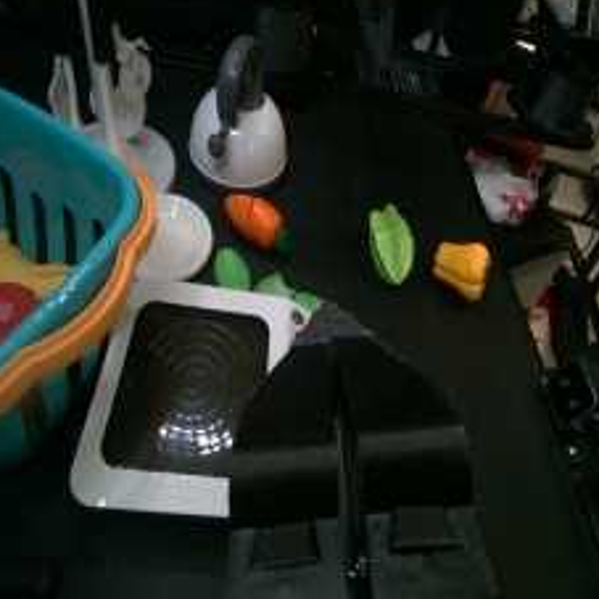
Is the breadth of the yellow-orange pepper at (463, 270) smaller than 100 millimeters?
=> Yep
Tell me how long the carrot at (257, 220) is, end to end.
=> About 77 millimeters
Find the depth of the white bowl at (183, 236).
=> About 422 millimeters
